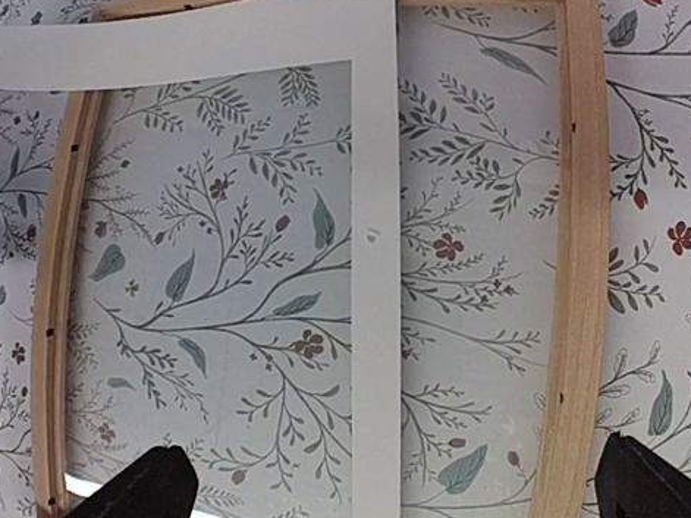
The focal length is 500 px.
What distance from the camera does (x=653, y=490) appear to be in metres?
0.069

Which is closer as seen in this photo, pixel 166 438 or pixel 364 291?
pixel 364 291

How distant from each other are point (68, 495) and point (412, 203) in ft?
1.024

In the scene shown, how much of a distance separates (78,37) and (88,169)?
0.321 feet

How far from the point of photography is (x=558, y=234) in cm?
23.0

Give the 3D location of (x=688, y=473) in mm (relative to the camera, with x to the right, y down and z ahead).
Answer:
(182, 121, 209)

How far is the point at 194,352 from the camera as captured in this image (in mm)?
287

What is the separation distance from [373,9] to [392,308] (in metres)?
0.171

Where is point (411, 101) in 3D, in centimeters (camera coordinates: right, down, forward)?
(3.6, -8.7, 26.6)

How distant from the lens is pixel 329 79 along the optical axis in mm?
279

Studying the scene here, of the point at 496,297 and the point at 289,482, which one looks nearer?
the point at 496,297

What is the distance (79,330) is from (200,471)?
0.126m

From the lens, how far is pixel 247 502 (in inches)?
10.69

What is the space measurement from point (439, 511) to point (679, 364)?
0.490ft

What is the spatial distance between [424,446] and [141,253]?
0.675 feet

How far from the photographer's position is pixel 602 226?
0.694 ft

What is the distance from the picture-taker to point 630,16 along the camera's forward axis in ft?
0.773

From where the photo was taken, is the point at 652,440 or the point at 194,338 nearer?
the point at 652,440

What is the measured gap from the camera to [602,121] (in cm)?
21.4

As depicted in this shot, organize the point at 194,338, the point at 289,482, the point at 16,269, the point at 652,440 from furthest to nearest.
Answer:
the point at 16,269 > the point at 194,338 > the point at 289,482 > the point at 652,440

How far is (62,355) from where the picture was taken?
0.296 metres

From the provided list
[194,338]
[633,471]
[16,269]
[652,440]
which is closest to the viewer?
[633,471]

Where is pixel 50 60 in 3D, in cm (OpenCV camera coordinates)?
(-22.0, -14.0, 30.5)
